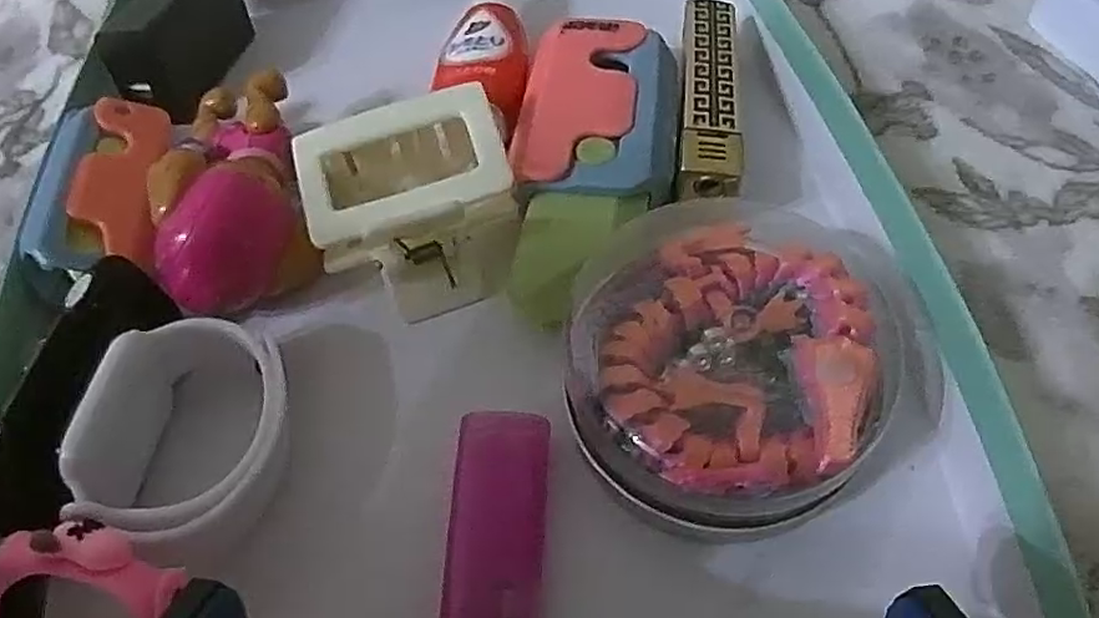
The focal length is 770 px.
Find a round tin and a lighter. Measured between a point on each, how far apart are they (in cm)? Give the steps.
Round tin: at (733, 358), depth ≈ 14.9 cm
Lighter: at (490, 607), depth ≈ 14.0 cm
Difference across the image ≈ 6.7 cm
Depth difference = 14.9 - 14.0 = 0.9 cm
Total distance = √(difference across the image² + depth difference²) = √(6.7² + 0.9²) = 6.8 cm
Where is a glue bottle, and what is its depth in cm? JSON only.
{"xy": [484, 46], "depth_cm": 20.8}
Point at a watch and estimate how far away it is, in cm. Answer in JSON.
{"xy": [172, 420], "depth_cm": 17.2}
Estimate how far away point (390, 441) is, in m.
0.169
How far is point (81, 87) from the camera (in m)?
0.213
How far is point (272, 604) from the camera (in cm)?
15.0
